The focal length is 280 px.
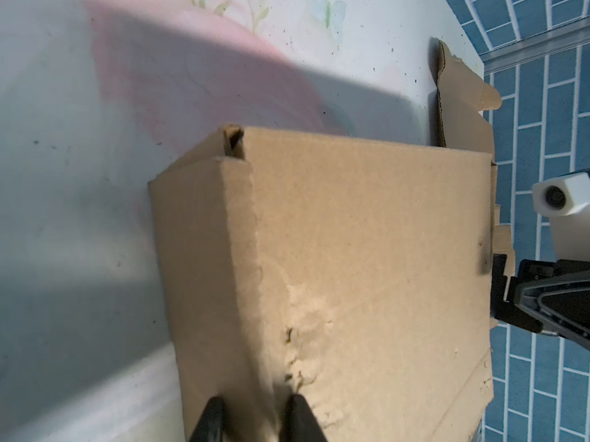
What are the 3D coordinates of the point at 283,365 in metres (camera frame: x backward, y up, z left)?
(-0.087, -0.043, 0.004)

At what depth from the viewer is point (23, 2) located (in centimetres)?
7.6

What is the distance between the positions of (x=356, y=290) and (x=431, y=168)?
106 mm

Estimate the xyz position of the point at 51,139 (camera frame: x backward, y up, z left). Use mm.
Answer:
(-79, 24, 76)

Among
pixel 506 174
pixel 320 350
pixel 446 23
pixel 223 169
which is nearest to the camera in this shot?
pixel 223 169

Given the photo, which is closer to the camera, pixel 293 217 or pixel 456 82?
pixel 293 217

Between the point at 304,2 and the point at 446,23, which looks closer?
the point at 304,2

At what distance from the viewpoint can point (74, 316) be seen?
0.267ft

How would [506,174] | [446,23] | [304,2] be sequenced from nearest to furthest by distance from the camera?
[304,2]
[446,23]
[506,174]

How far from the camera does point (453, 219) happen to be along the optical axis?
225 mm

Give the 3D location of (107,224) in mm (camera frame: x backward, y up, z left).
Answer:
(-91, -1, 66)

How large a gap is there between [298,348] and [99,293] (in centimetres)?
7.1

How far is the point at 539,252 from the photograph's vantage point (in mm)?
683

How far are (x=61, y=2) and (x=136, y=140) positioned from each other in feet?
0.14

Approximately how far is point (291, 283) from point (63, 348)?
0.08 m

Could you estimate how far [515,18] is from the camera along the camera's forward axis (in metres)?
0.58

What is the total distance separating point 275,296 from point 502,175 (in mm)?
786

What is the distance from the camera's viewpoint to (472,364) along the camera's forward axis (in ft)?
0.90

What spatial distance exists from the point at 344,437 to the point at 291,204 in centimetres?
9.3

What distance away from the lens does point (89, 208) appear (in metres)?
0.09

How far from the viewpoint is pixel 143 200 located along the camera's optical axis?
0.10 m

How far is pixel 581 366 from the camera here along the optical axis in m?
0.65

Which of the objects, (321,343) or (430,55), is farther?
(430,55)
